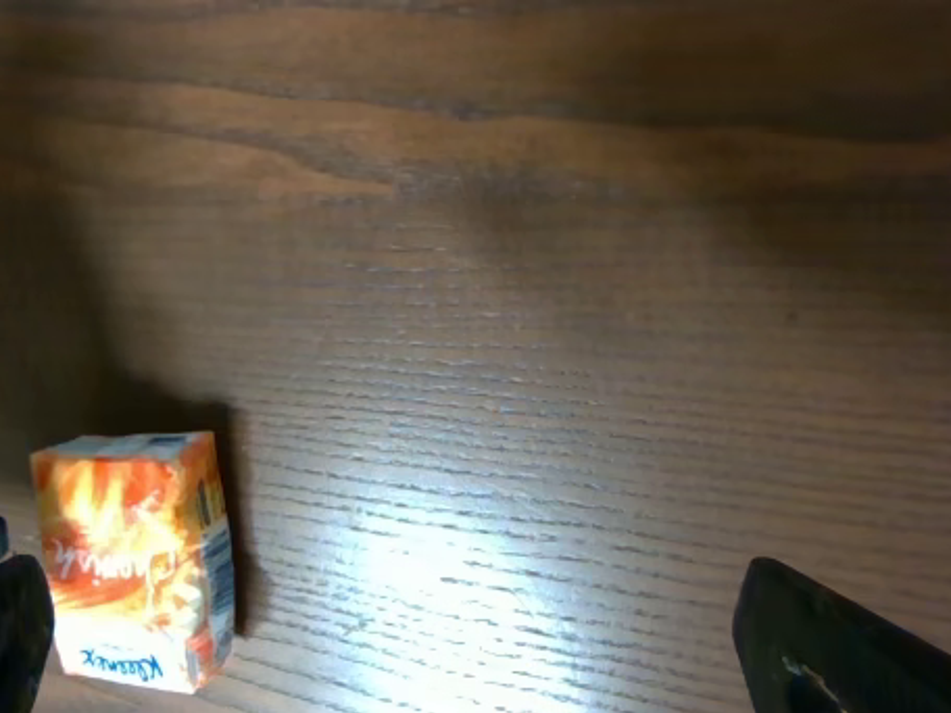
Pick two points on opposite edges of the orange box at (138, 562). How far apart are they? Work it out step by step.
Actual size ≈ 7.3 cm
Opposite edges: (122, 439), (155, 687)
Size in pixels = sqrt((155 - 122)^2 + (687 - 439)^2) = 250 px
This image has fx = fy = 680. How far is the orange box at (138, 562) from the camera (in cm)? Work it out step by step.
Distance from the camera = focal length * actual size / size in pixels = 680 * 7.3 / 250 = 19.9 cm
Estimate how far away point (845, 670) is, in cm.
7.1
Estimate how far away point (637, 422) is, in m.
0.18
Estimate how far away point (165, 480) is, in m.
0.19
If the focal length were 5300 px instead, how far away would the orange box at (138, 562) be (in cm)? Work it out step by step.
Distance from the camera = focal length * actual size / size in pixels = 5300 * 7.3 / 250 = 154.8 cm
